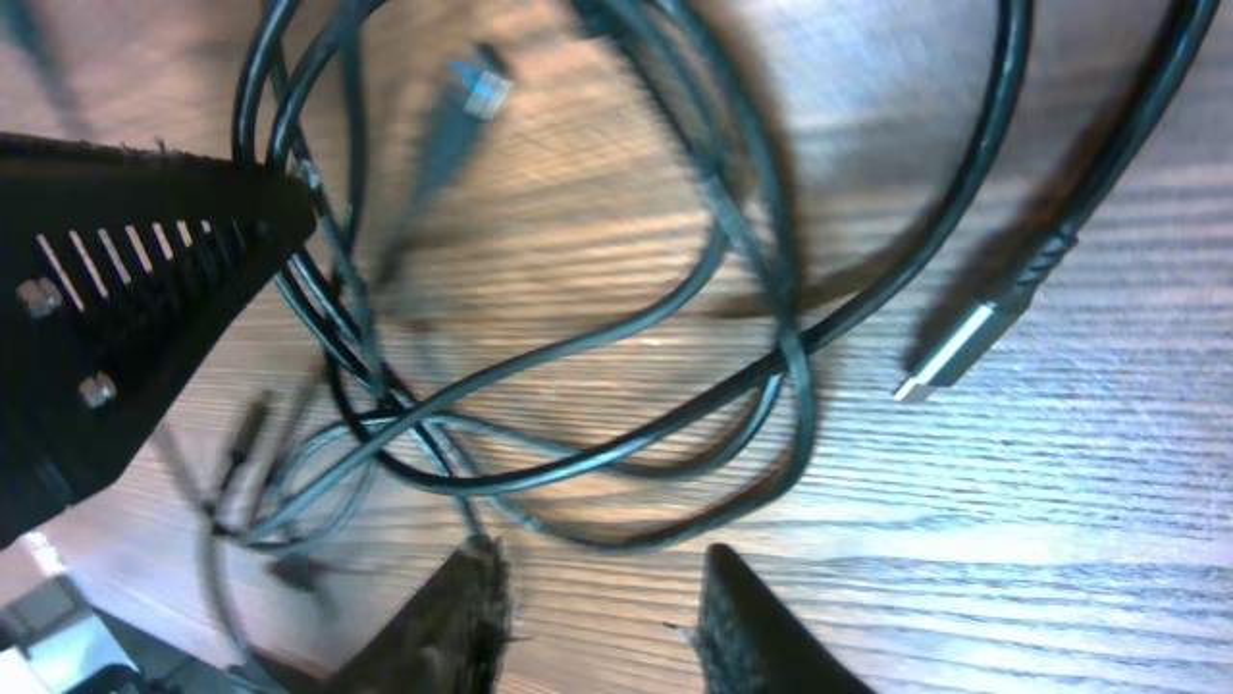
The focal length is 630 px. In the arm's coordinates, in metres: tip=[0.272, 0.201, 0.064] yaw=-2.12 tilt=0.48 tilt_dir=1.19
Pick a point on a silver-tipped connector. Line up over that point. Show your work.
Silver-tipped connector: pixel (987, 320)
Going straight down, the gripper lands at: (746, 365)
Gap right in the picture ≈ 0.045 m
Gap up in the picture ≈ 0.023 m
Picture right, in the arm's axes = (cos(yaw), sin(yaw)) = (cos(-2.12), sin(-2.12)) = (-0.522, -0.853)
Picture up, in the arm's axes = (-sin(yaw), cos(yaw)) = (0.853, -0.522)
Move = gap right × picture right + gap up × picture up = 0.045 × (-0.522, -0.853) + 0.023 × (0.853, -0.522) = (-0.004, -0.050) m
Target = tip + move = (0.272, 0.201) + (-0.004, -0.050) = (0.268, 0.151) m
Distance to move = √((-0.004)² + (-0.050)²) = 0.050 m
Lined up to begin with (within 0.02 m)? 0.050 ≥ 0.02, so no
